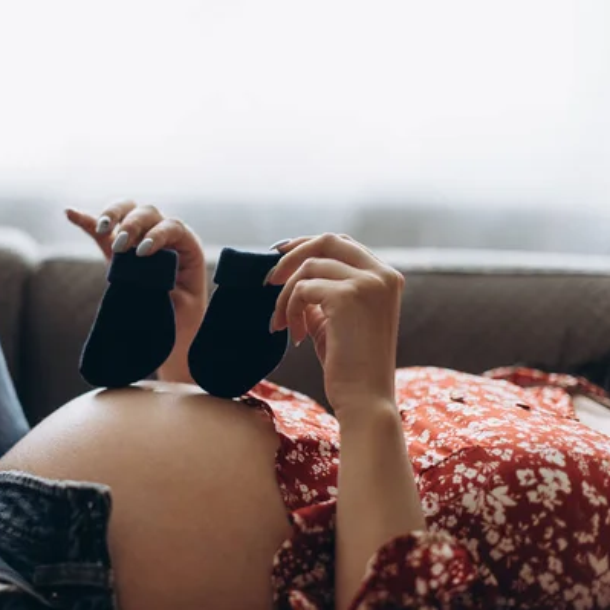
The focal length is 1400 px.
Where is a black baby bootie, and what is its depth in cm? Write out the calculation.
Position in the image: (237, 327)
Edge pixels: (225, 396), (251, 253)
Size in the image = √((251 − 225)² + (396 − 253)²) = 145 px
Physical size ≈ 10.0 cm
Depth = focal length × physical size ÷ size in the image = 1400 × 10.0 ÷ 145 = 96.6 cm
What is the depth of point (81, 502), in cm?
88.0
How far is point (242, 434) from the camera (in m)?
0.938
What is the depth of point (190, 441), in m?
0.929
